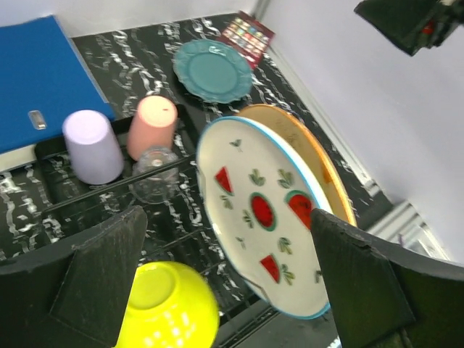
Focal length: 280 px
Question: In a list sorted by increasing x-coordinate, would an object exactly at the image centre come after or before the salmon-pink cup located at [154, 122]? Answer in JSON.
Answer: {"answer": "after"}

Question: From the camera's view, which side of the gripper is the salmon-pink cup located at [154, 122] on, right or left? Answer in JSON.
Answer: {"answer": "left"}

